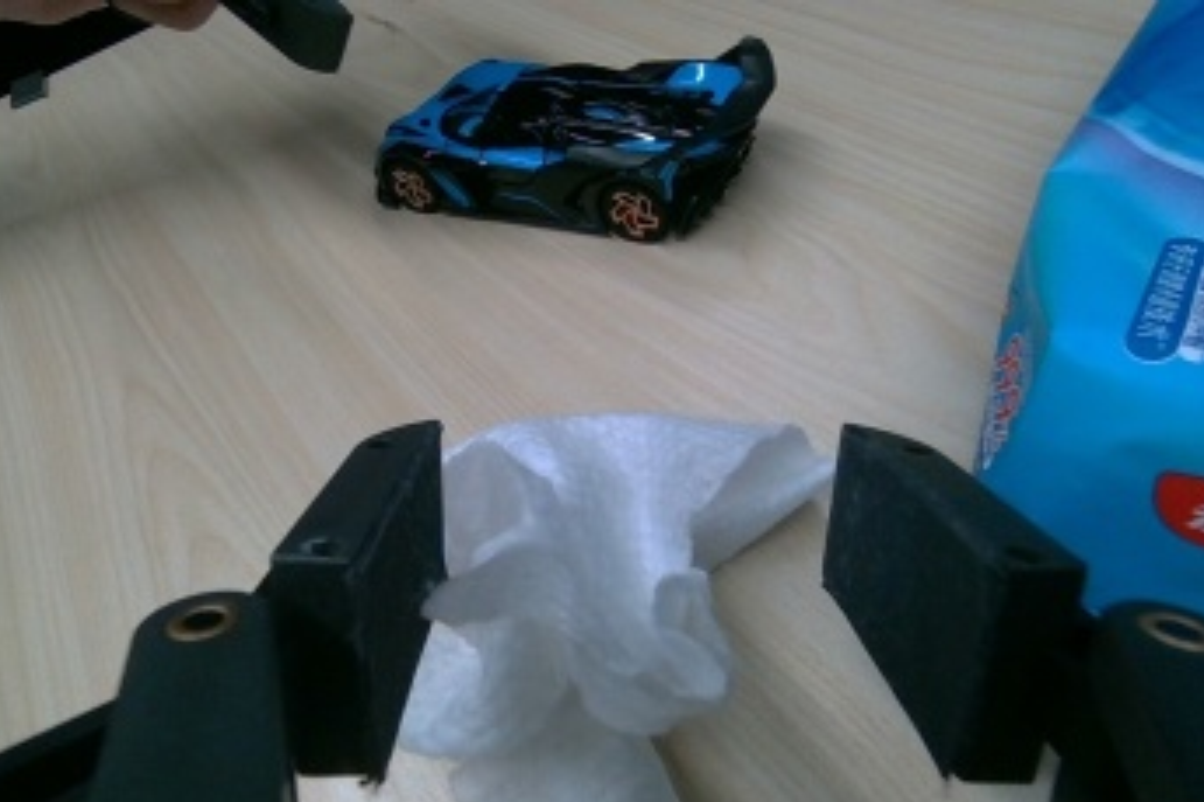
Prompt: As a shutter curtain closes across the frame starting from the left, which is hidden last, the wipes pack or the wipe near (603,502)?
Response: the wipes pack

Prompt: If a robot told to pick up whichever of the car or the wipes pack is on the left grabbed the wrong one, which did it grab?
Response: the wipes pack

